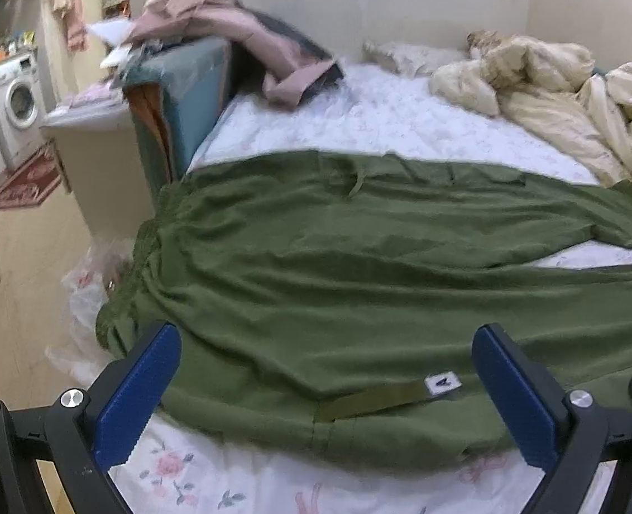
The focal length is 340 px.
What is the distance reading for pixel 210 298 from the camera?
13.25 inches

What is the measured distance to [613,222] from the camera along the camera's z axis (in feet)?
1.46

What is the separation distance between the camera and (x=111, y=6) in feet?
7.21

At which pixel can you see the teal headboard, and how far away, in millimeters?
(190, 91), 508 millimeters

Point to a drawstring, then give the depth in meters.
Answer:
[357, 184], 0.527 meters

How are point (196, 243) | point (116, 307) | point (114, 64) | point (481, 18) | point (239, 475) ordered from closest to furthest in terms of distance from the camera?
point (239, 475), point (116, 307), point (196, 243), point (114, 64), point (481, 18)

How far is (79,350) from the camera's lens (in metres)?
0.73

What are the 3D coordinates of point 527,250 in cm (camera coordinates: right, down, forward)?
(28.8, -0.3, 40.5)

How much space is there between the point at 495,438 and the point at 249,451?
195mm

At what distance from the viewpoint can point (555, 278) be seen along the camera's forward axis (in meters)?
0.37

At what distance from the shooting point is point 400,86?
3.585ft

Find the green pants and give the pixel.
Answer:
[379,270]

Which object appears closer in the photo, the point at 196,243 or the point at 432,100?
the point at 196,243

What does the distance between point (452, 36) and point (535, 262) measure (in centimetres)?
152.7

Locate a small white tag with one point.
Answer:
[439,382]

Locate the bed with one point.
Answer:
[324, 510]

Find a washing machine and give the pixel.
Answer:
[19, 103]

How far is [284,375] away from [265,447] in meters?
0.06

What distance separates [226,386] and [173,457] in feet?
0.26

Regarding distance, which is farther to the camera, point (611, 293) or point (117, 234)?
point (117, 234)

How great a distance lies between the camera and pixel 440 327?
33.1cm

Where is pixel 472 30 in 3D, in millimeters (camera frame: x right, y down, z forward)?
(801, -1141, 1343)

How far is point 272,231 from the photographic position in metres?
0.44
